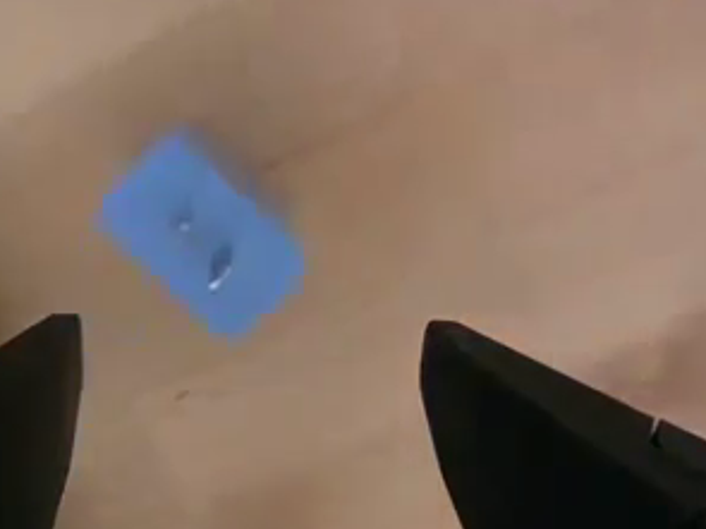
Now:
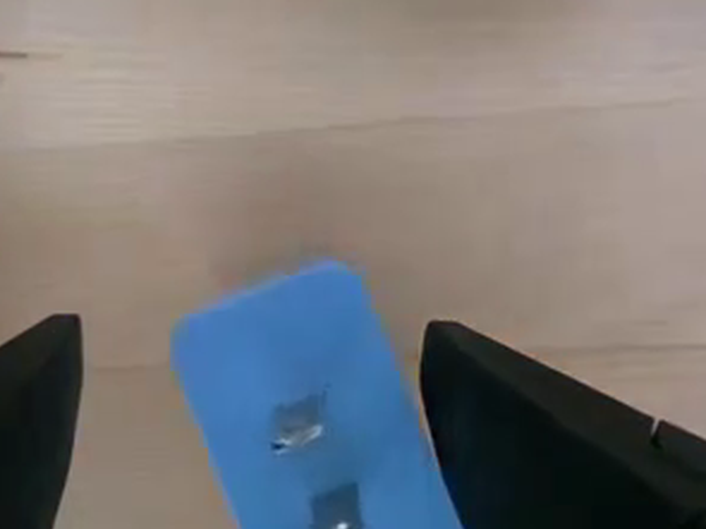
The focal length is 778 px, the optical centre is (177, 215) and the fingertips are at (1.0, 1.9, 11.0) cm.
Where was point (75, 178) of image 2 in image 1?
[1, 138]
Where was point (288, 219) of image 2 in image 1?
[146, 110]
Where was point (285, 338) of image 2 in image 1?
[166, 187]
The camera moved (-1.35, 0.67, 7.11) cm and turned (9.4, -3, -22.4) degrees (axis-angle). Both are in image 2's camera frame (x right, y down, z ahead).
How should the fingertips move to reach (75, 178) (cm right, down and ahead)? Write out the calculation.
In image 1: (1, 138)
Lens distortion: small
With the camera's turn undone = (1, 138) rotated by (-9.4, 3, 22.4) degrees = (61, 211)
Parallax in y = 211 - 178 = 33 px
Pixels from centre = 211 - 215 = -4 px
Depth = (focal length * move down - pixels from centre * move ahead) / parallax = (778 * 0.67 - (-4) * 7.11) / 33 = (521.26 - (-28.44)) / 33 = 549.7 / 33 = 16.7 cm
Right of the camera = (x - centre x) * depth / focal length = (75 - 177) * 16.7 / 778 = -2.2 cm
Down from the camera = (y - centre y) * depth / focal length = (178 - 215) * 16.7 / 778 = -0.8 cm
Offset = (right, down, depth) - fingertips = (-2.2, -0.8, 16.7) - (1.0, 1.9, 11.0) = (-3.2, -2.7, 5.7) cm
Between the fingers? no
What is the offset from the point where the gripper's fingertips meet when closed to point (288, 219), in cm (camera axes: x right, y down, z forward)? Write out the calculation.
In image 1: (146, 110)
Lens distortion: small
With the camera's turn undone = (146, 110) rotated by (-9.4, 3, 22.4) degrees = (203, 239)
Parallax in x = 203 - 288 = -85 px
Pixels from centre = 203 - 177 = 26 px
Depth = (focal length * move right - pixels from centre * move ahead) / parallax = (778 * (-1.35) - 26 * 7.11) / (-85) = (-1050.3 - 184.86) / (-85) = -1235.16 / (-85) = 14.5 cm
Right of the camera = (x - centre x) * depth / focal length = (288 - 177) * 14.5 / 778 = 2.1 cm
Down from the camera = (y - centre y) * depth / focal length = (219 - 215) * 14.5 / 778 = 0.1 cm
Offset = (right, down, depth) - fingertips = (2.1, 0.1, 14.5) - (1.0, 1.9, 11.0) = (1.1, -1.8, 3.5) cm
Between the fingers? no
